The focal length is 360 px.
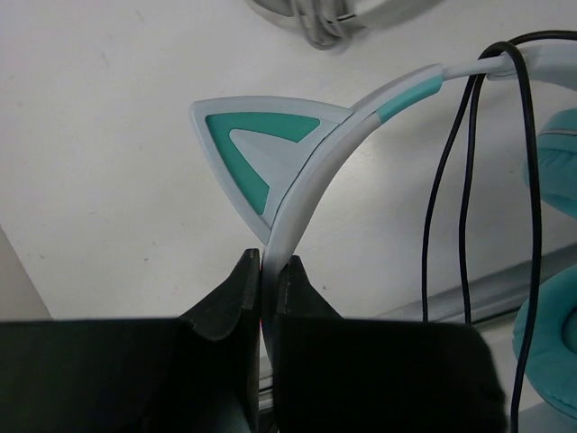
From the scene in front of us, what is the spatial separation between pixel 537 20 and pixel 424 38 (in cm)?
7.6

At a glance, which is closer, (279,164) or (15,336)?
(15,336)

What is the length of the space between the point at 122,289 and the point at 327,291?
26.8cm

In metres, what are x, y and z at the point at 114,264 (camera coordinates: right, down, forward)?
(-0.218, 0.056, 0.442)

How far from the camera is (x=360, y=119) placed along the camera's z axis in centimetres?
11.0

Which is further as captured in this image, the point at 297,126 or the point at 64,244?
the point at 64,244

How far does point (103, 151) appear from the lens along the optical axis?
1.351 ft

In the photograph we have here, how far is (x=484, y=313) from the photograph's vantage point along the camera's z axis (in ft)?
1.002

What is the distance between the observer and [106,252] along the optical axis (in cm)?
44.3

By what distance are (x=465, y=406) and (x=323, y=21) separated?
279mm

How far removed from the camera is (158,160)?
388 mm

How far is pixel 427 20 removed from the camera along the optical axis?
0.900 ft

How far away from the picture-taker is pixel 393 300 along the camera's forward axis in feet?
1.084

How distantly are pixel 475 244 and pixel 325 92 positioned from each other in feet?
0.602

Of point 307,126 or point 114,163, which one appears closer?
point 307,126

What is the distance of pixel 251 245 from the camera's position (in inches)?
14.57

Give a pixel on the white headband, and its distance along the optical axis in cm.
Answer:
(311, 185), 11.6 cm

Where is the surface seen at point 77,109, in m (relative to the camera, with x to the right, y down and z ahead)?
(-0.249, -0.130, 0.413)
